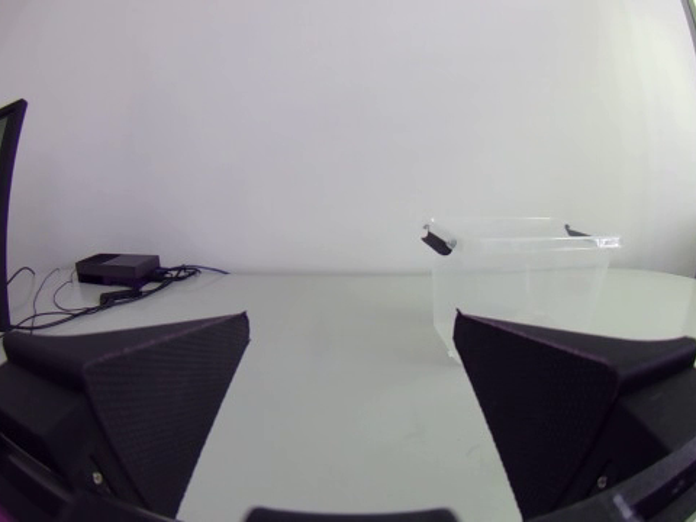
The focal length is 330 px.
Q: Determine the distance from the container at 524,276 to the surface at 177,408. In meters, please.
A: 0.399 m.
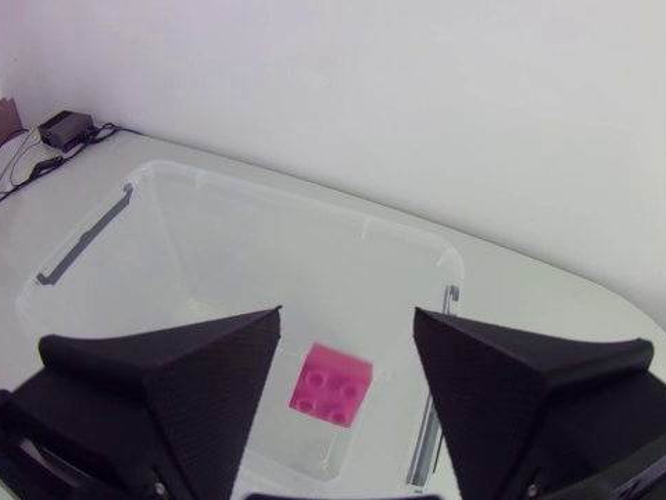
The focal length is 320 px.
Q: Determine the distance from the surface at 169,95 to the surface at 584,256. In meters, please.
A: 0.847 m.
